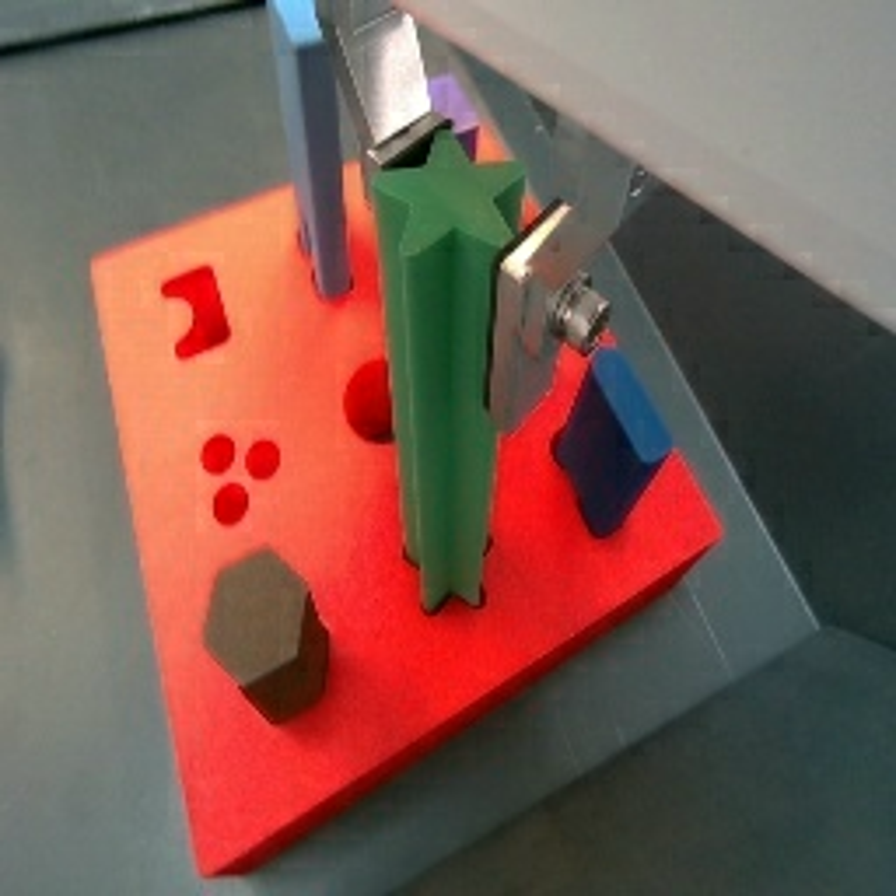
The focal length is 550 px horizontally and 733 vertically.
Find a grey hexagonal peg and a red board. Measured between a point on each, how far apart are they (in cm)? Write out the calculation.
Grey hexagonal peg: pixel (267, 631), depth ≈ 16.4 cm
Red board: pixel (281, 362), depth ≈ 26.2 cm
Difference across the image ≈ 7.6 cm
Depth difference = 26.2 - 16.4 = 9.8 cm
Straight-line distance = √(difference across the image² + depth difference²) = √(7.6² + 9.8²) = 12.4 cm
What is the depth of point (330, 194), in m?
0.240
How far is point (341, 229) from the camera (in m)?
0.255
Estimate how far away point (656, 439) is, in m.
0.198
